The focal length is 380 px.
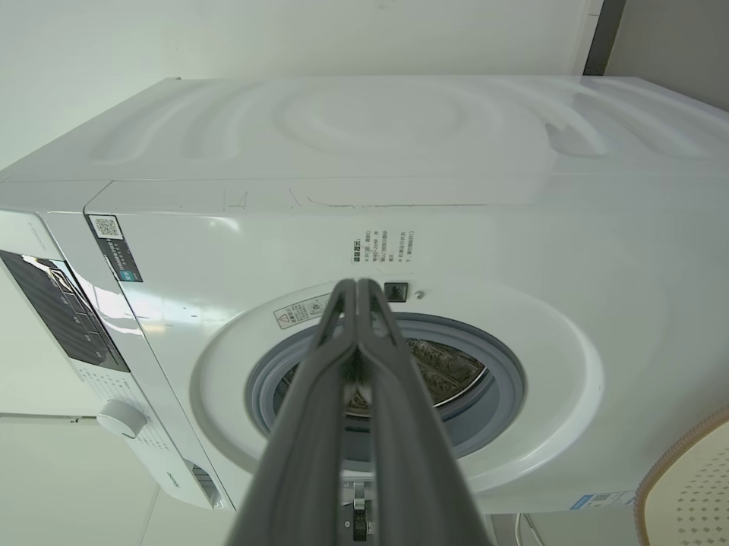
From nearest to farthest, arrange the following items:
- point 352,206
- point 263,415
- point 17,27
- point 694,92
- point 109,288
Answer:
point 352,206 < point 109,288 < point 263,415 < point 694,92 < point 17,27

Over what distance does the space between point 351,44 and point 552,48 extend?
0.405 meters

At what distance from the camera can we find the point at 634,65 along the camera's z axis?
0.689 m

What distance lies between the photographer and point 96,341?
1.226 ft

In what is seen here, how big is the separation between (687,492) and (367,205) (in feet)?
1.857

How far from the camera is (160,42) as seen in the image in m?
0.708

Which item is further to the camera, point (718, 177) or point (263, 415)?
point (263, 415)

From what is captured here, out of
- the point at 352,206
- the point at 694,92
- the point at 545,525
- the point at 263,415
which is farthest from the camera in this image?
the point at 545,525

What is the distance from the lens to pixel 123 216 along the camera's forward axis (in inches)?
10.89

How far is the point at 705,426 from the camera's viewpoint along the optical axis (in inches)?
15.37

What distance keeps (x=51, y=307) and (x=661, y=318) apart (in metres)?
0.588

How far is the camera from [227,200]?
0.929ft

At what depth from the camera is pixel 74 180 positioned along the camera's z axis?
309 millimetres

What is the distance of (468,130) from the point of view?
42.7 centimetres

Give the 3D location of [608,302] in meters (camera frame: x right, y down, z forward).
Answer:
(0.221, 0.027, 0.343)

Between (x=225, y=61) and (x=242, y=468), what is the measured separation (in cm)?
75.2

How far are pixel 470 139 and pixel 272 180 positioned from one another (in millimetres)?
222

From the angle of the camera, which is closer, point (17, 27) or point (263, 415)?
point (263, 415)

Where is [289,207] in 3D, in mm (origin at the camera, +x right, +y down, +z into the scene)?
(-56, -50, 280)

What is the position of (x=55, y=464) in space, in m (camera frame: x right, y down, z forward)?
(-1.085, 0.676, 1.250)

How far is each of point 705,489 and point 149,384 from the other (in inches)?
27.41

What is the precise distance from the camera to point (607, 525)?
2.408 ft

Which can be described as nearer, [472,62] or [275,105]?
[275,105]
